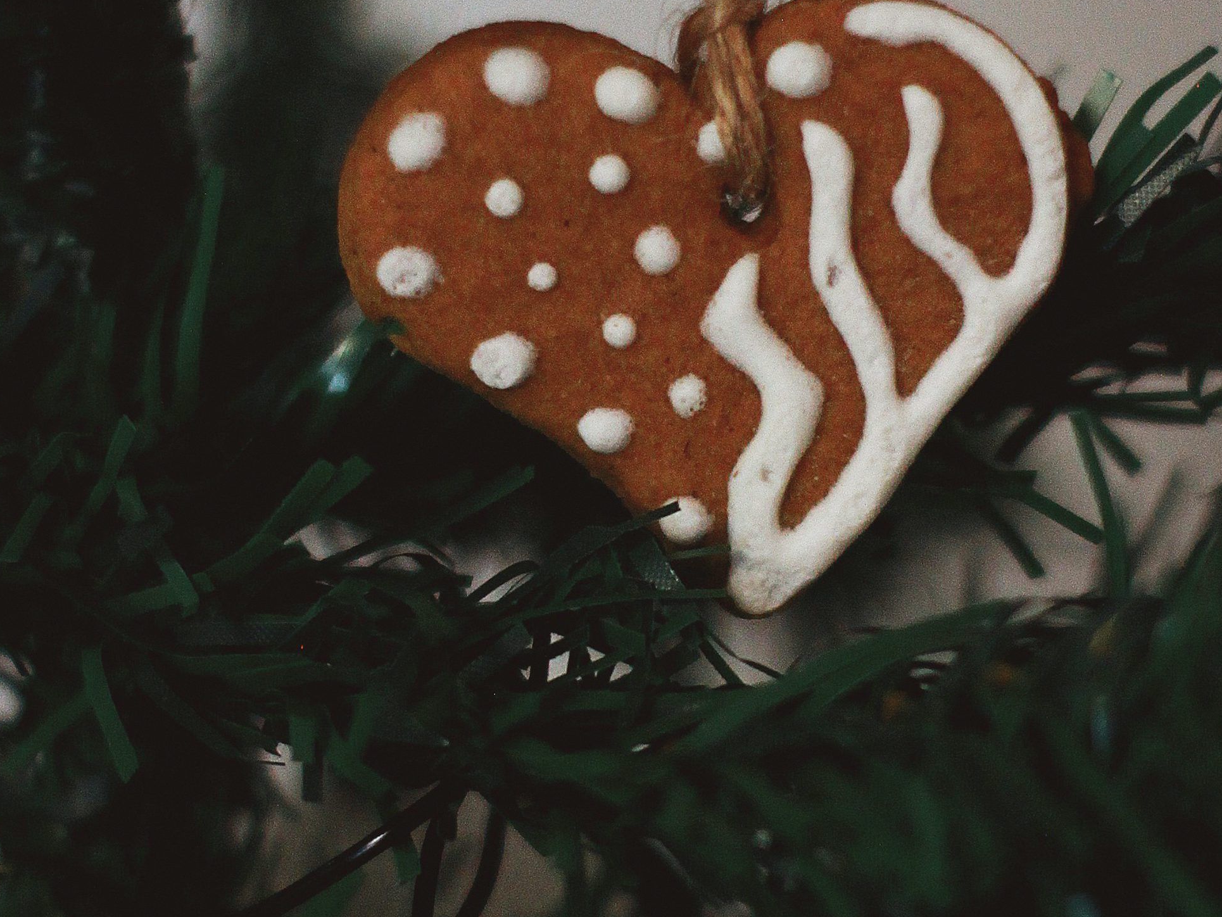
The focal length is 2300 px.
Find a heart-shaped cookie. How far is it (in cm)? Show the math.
Location: (703, 304)
Opposite edges: (344, 247), (1057, 265)
Size in pixels = √((1057 - 344)² + (265 - 247)²) = 713 px
True size ≈ 6.6 cm
Depth = focal length × true size / size in pixels = 2300 × 6.6 / 713 = 21.3 cm
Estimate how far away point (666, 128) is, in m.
0.21
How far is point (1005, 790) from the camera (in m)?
0.15
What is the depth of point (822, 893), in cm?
15.4
